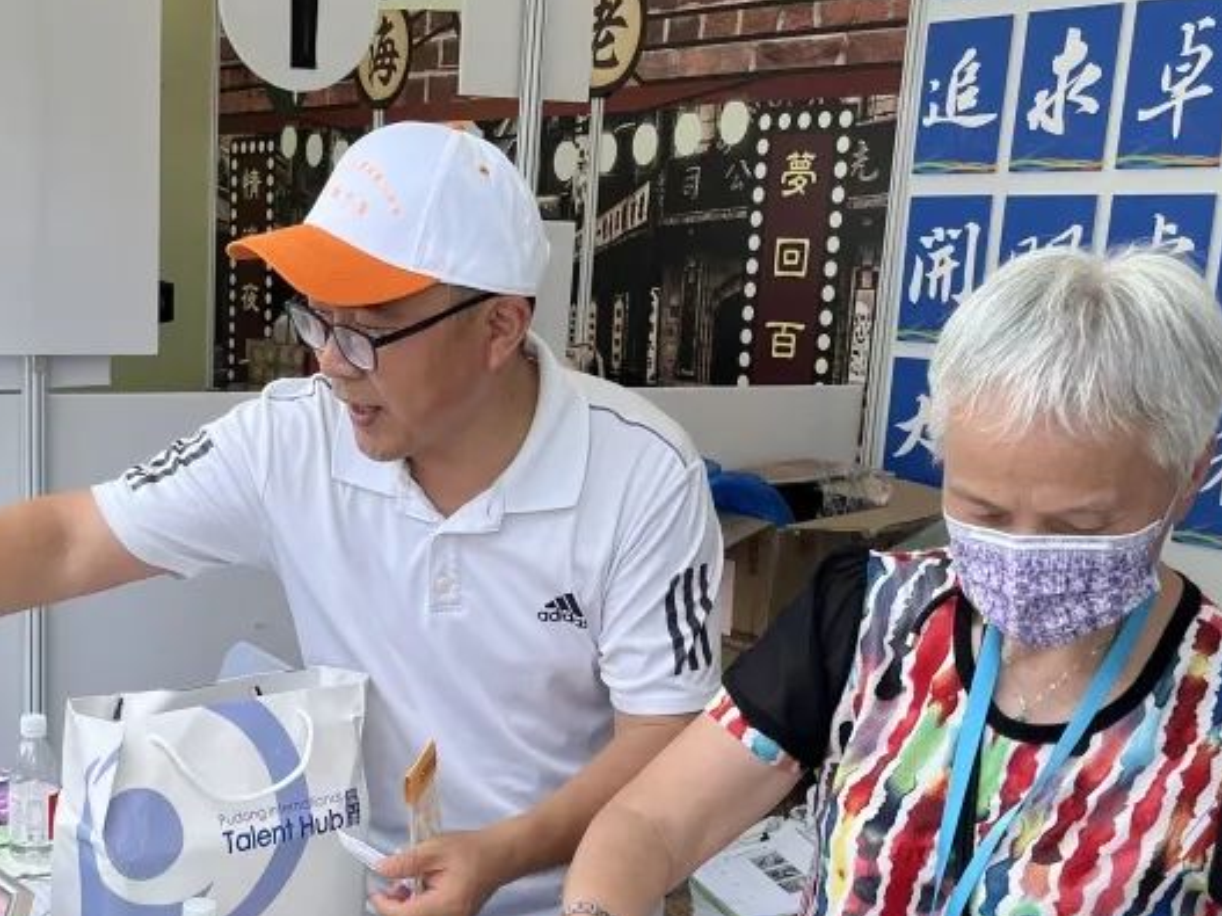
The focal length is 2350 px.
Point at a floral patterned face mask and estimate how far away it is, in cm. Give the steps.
Location: (1056, 580)
Endpoints: (961, 580), (1155, 578)
Size in the image = sqrt((1155 - 961)^2 + (580 - 578)^2) = 194 px
Actual size ≈ 13.8 cm
Distance = focal length * actual size / size in the image = 2350 * 13.8 / 194 = 167.2 cm
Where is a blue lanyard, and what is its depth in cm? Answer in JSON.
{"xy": [1007, 824], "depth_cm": 170.9}
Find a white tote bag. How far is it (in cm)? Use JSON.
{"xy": [205, 833], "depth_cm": 197.8}
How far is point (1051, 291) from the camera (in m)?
1.63
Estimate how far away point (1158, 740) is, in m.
1.67
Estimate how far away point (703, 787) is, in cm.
192.2
